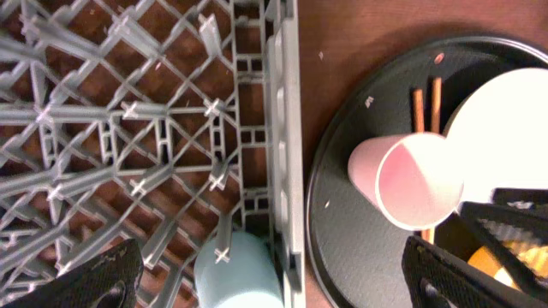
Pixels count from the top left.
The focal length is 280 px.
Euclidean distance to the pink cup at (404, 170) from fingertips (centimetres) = 20.4
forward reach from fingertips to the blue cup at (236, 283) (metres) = 0.069
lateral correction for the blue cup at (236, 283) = left
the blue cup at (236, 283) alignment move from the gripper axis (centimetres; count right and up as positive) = (-2.7, -10.0)
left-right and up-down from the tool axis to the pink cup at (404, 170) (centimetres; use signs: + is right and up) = (12.1, -5.4)
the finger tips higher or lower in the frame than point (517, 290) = higher
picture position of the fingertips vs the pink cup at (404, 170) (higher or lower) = lower
